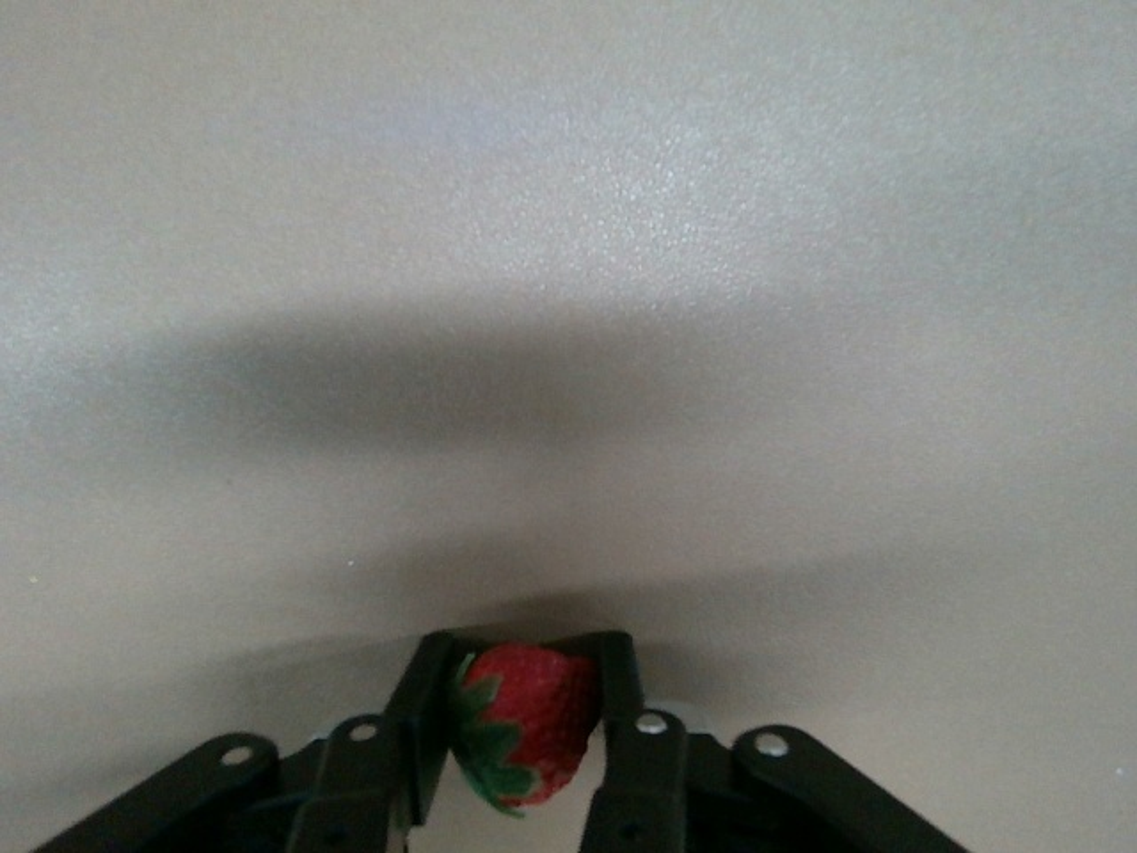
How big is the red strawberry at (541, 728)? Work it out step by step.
Real span ~ 2.8 cm
Opposite edges: (452, 728), (592, 728)
Span in pixels = 592 - 452 = 140 px
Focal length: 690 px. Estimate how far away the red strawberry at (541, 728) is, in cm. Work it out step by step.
Distance from the camera = focal length * real span / span in pixels = 690 * 2.8 / 140 = 13.8 cm
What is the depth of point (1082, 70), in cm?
13.0
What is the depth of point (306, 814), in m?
0.091
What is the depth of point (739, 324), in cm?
13.9
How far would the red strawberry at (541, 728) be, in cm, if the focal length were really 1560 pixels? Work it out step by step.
Distance from the camera = focal length * real span / span in pixels = 1560 * 2.8 / 140 = 31.2 cm
